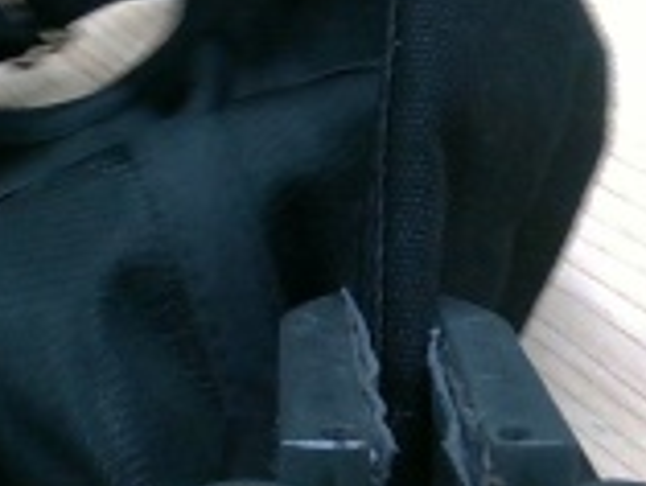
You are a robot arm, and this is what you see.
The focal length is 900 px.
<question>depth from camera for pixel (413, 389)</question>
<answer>9.3cm</answer>
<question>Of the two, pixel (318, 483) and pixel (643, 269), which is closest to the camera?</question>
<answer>pixel (318, 483)</answer>
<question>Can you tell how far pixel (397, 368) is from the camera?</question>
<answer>9.4cm</answer>
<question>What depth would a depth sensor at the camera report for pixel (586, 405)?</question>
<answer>17.7cm</answer>
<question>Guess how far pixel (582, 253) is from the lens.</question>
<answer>20.6cm</answer>
